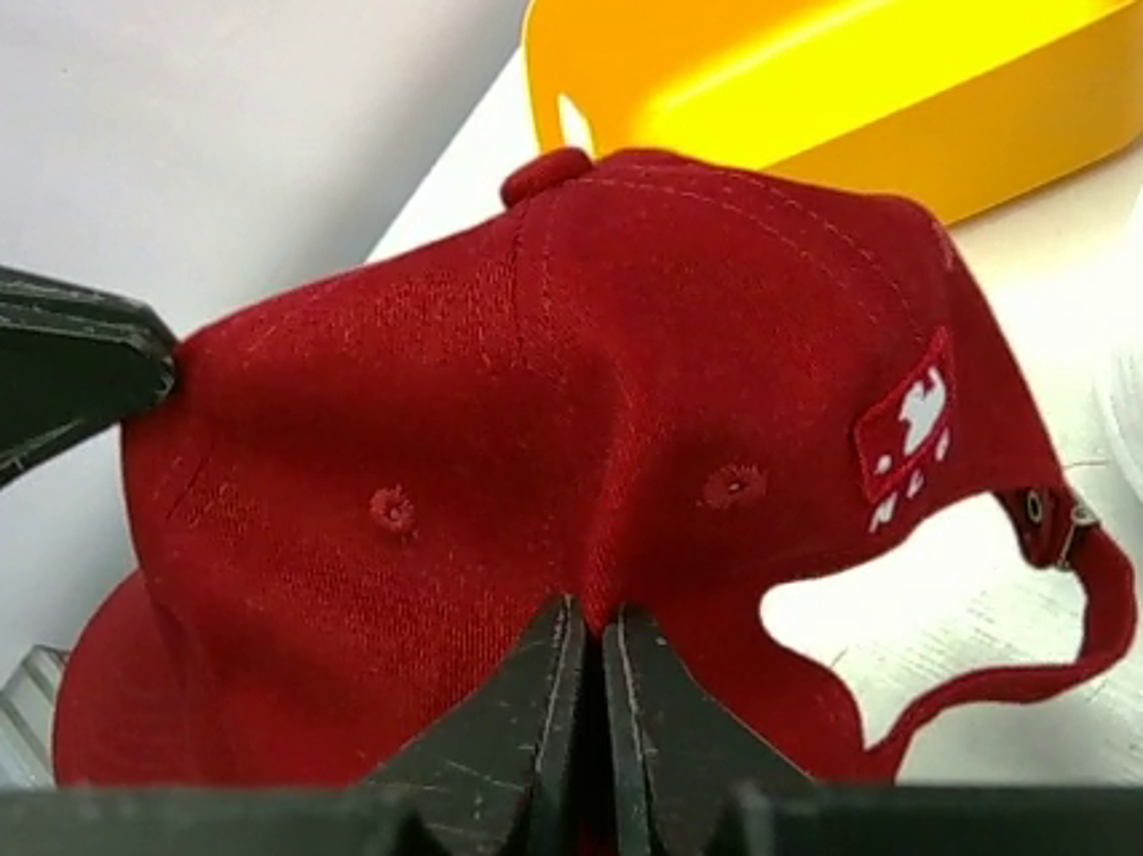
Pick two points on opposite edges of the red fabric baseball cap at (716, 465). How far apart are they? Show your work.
True span: about 16.6 cm
Opposite edges: (124, 471), (1058, 462)
Apparent span = sqrt((1058 - 124)^2 + (471 - 462)^2) = 934 px
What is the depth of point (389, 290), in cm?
15.5
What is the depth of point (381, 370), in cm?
15.2
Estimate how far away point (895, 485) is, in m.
0.160
